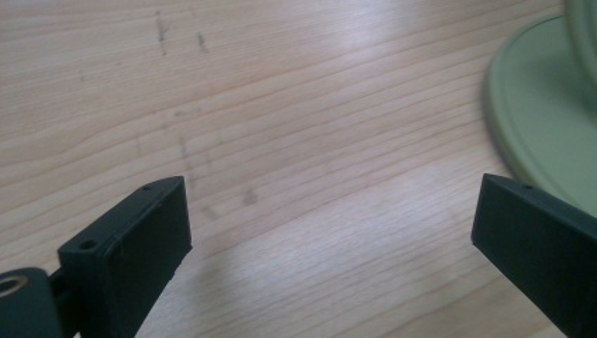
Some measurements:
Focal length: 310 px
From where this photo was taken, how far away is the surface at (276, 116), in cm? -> 14.5 cm
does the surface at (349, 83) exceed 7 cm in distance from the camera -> yes
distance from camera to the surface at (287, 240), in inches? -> 4.6 in
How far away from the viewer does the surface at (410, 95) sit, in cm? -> 15.2 cm
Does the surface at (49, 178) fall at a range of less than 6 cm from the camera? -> no
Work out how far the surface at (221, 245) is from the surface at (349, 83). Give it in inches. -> 3.9 in
